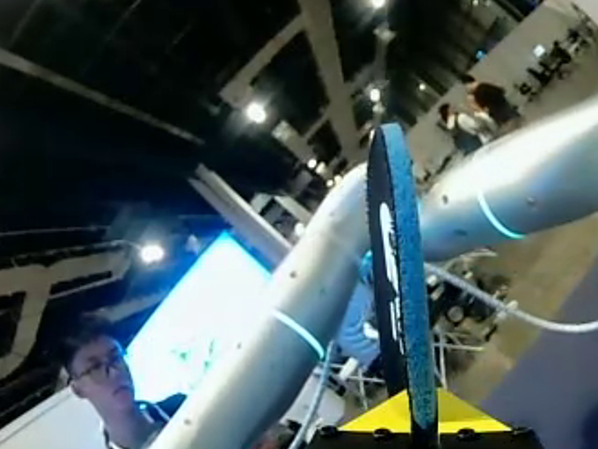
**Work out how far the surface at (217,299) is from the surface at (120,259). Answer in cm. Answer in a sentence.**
The distance is about 579 centimetres.

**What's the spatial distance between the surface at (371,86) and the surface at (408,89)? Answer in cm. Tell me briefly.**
Best guess: 76 centimetres.

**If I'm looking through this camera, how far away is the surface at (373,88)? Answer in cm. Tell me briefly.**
751 centimetres or so.

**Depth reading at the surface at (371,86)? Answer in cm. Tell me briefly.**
Approximately 753 centimetres.

